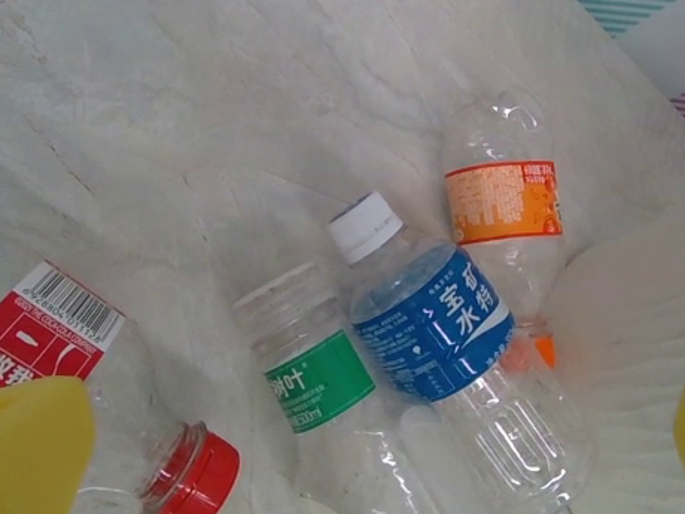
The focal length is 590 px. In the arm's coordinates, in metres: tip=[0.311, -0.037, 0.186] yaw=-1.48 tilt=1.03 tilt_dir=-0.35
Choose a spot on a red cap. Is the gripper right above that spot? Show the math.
Red cap: pixel (210, 478)
Going straight down, the gripper lands at: (150, 434)
Gap right in the picture: about 0.019 m
Gap up in the picture: about -0.013 m
Picture right, in the arm's axes = (cos(yaw), sin(yaw)) = (cos(-1.48), sin(-1.48)) = (0.091, -0.996)
Picture up, in the arm's axes = (-sin(yaw), cos(yaw)) = (0.996, 0.091)
Move = gap right * picture right + gap up * picture up = 0.019 * (0.091, -0.996) + (-0.013) * (0.996, 0.091) = (-0.011, -0.020) m
Target = tip + move = (0.311, -0.037) + (-0.011, -0.020) = (0.300, -0.057) m
Distance to move = sqrt((-0.011)^2 + (-0.020)^2) = 0.023 m
Lined up (within 0.02 m)? 0.023 >= 0.02, so no
